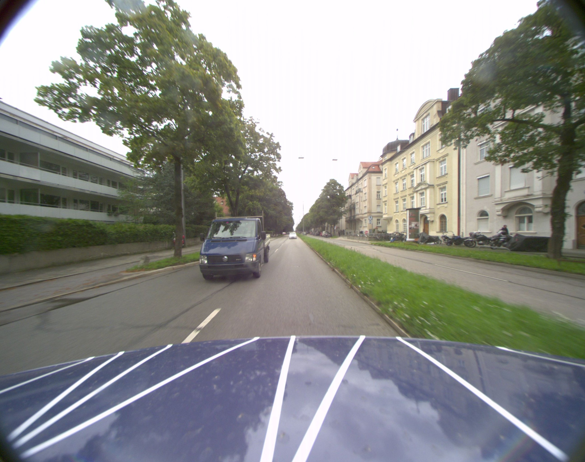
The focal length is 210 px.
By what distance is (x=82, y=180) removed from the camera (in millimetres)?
20377

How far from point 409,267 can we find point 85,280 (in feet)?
42.7

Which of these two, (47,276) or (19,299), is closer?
(19,299)

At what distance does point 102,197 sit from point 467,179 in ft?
129

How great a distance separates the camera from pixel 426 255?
1395 cm

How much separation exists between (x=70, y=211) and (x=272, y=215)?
4502 centimetres

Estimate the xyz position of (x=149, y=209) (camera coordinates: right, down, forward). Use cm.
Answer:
(-1383, -232, 1968)

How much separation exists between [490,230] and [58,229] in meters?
32.0

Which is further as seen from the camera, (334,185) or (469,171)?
(334,185)

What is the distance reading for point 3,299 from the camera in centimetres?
540

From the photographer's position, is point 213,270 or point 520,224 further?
point 520,224

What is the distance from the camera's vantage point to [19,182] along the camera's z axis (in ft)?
46.5

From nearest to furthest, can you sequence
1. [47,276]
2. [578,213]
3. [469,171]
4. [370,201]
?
1. [47,276]
2. [578,213]
3. [469,171]
4. [370,201]

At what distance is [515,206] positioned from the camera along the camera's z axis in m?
18.1

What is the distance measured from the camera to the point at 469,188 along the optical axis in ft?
75.0

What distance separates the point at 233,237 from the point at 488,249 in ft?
65.0

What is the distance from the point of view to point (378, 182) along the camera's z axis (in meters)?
53.6

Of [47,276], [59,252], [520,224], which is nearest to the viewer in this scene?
[47,276]

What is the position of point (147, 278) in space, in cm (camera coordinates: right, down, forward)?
(-552, 173, 777)

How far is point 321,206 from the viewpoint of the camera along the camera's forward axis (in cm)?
6217

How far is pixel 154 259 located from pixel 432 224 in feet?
107

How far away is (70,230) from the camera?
9521 mm

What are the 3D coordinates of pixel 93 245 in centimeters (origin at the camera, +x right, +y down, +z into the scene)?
(-1049, 62, 1077)
